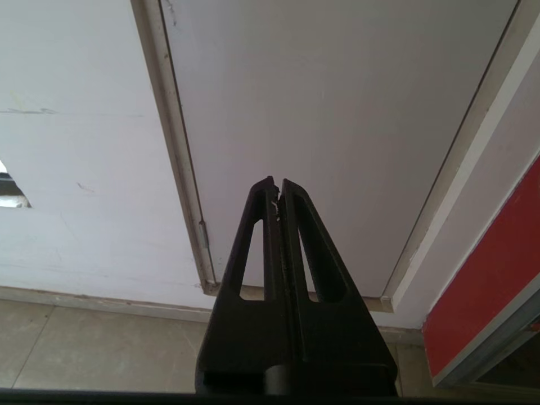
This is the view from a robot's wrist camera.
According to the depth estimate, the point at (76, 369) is 108.7 centimetres from the camera.
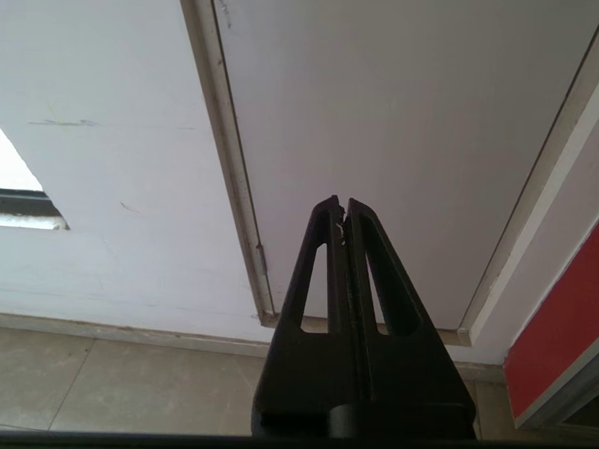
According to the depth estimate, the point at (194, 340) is 119.8 centimetres from the camera.
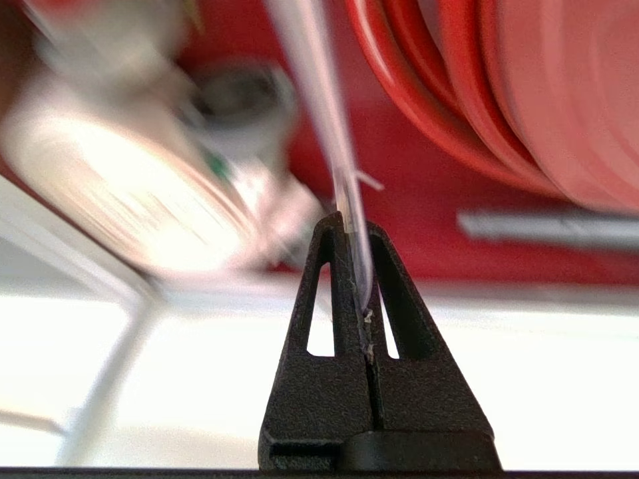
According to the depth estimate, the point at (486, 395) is 44.2 centimetres from the camera.
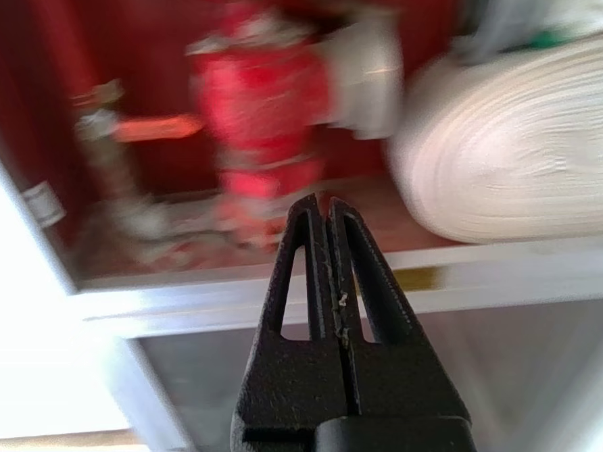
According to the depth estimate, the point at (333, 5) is 35.8 centimetres from the camera.
